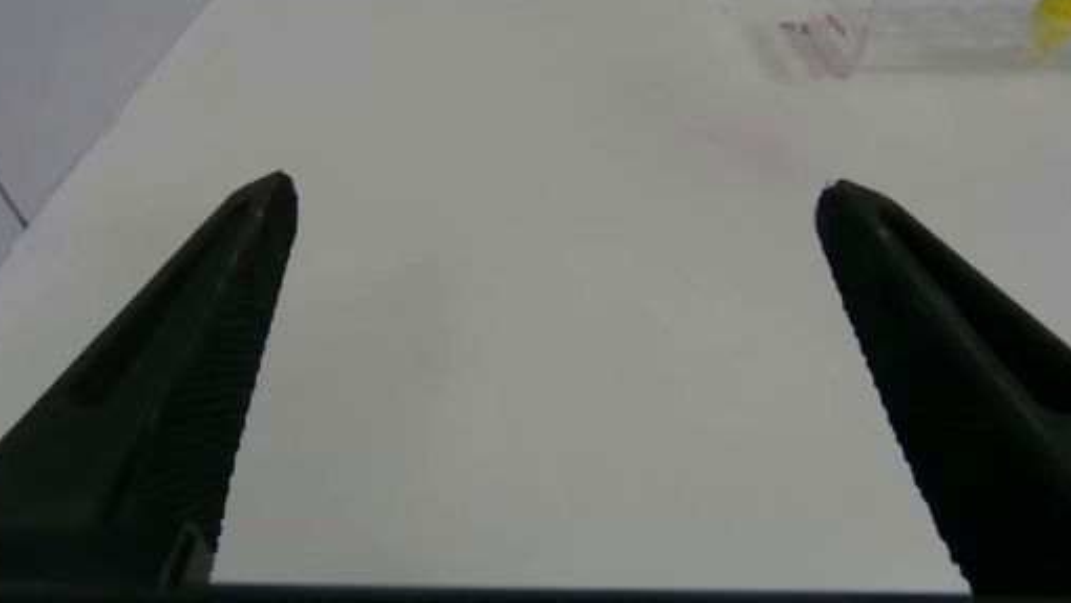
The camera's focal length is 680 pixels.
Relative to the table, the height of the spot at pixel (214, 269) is 172mm.
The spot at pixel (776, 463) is 0mm above the table.
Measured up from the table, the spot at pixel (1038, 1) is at 35mm.
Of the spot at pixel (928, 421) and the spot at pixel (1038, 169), the spot at pixel (928, 421) is higher.
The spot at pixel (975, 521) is 157mm above the table.
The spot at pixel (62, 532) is 179mm above the table.
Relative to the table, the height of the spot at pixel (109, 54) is 33mm.
